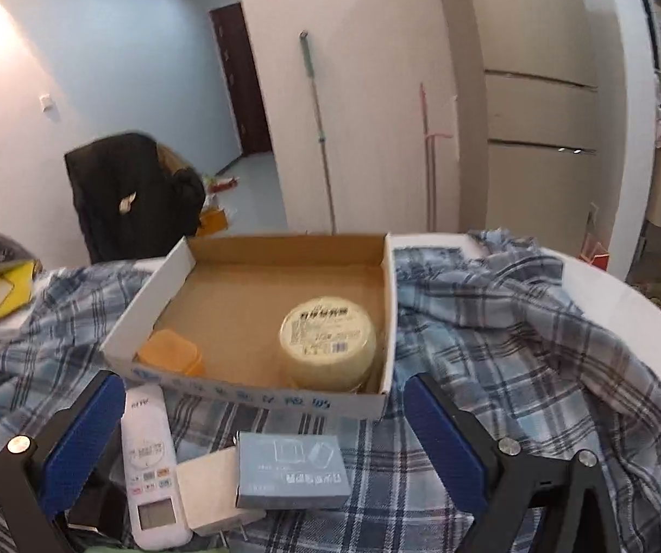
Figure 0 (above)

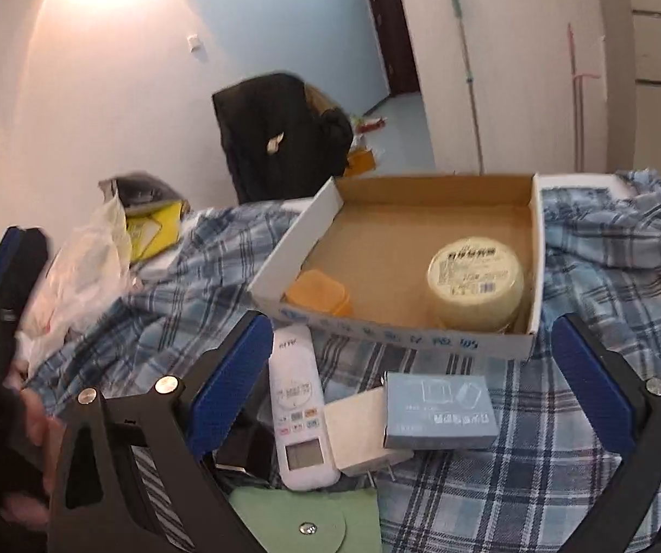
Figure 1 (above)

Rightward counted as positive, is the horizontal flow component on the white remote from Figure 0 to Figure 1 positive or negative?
positive
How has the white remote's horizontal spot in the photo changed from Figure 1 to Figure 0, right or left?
left
